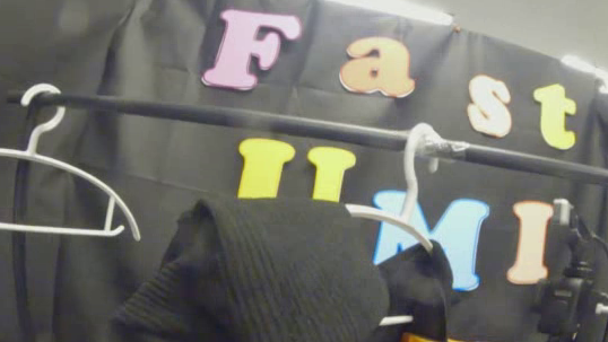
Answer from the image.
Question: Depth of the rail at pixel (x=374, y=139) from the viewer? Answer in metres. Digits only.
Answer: 0.314

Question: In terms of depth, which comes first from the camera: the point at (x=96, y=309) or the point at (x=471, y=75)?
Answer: point at (x=96, y=309)

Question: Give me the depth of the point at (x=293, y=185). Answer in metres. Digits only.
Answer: 0.956

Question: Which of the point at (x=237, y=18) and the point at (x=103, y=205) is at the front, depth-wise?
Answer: point at (x=103, y=205)

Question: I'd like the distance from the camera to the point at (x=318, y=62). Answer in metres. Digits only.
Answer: 1.072

